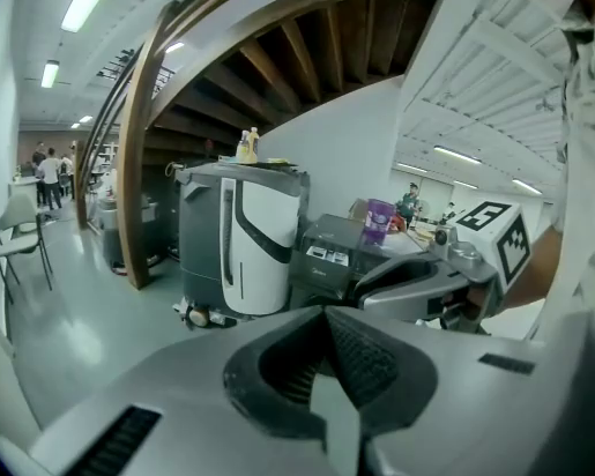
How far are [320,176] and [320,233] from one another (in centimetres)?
143.1

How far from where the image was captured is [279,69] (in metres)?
1.11

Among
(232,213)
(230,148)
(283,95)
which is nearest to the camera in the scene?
(232,213)

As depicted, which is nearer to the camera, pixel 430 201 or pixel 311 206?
pixel 311 206

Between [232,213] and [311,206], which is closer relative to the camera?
[232,213]

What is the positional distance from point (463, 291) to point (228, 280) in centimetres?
103.8

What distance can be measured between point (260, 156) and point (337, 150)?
97.6 cm

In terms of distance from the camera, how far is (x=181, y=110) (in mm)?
1129

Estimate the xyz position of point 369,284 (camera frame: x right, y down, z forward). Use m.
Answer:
(0.082, 0.056, 0.191)

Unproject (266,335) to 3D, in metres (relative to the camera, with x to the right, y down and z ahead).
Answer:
(-0.015, 0.044, 0.075)

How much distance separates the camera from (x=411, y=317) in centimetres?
13.9

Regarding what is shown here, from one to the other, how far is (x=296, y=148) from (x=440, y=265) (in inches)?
83.50

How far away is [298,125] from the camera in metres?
1.86

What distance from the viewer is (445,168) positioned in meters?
3.79

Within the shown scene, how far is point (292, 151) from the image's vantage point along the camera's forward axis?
1.97 meters

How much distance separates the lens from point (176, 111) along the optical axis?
1.09m

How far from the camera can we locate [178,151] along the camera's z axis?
4.987 feet

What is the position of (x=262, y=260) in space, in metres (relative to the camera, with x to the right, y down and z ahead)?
(-0.188, 0.123, 0.946)

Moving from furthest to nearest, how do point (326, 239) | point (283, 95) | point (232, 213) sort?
point (283, 95) → point (232, 213) → point (326, 239)

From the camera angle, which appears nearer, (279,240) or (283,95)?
(279,240)

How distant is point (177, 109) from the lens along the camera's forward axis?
108.3 centimetres

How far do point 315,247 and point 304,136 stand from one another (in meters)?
1.73

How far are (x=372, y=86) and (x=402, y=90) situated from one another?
1.310ft
